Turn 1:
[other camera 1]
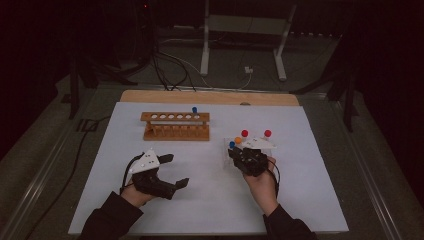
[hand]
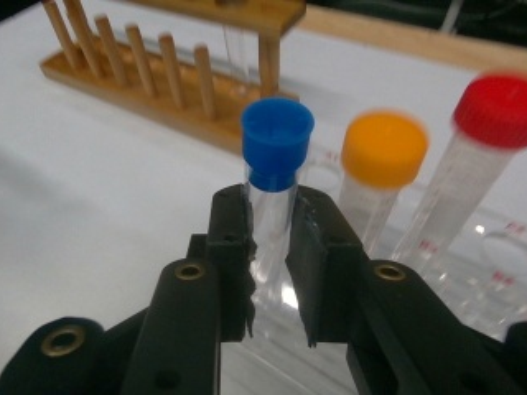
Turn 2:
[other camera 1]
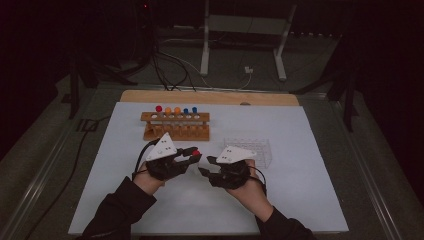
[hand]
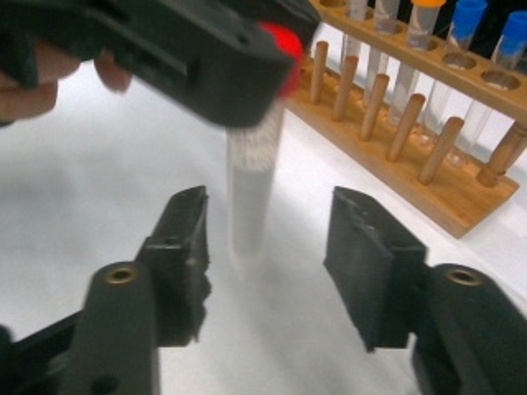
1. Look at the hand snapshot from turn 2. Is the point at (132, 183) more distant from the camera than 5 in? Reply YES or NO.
YES.
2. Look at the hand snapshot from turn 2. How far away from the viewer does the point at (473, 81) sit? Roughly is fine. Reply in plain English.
It's 9 in away.
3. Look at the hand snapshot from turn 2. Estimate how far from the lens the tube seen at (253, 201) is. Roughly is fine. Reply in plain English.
5 in.
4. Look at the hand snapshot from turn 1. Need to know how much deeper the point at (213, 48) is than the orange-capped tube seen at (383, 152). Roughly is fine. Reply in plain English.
Roughly 11 in.
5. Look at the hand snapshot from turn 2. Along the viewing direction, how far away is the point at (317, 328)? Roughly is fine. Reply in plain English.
Roughly 9 in from the viewpoint.
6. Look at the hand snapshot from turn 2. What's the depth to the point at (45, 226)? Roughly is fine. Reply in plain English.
It's 10 in away.
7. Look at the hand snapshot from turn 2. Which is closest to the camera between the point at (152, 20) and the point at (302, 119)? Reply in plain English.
The point at (152, 20), by the look of it.
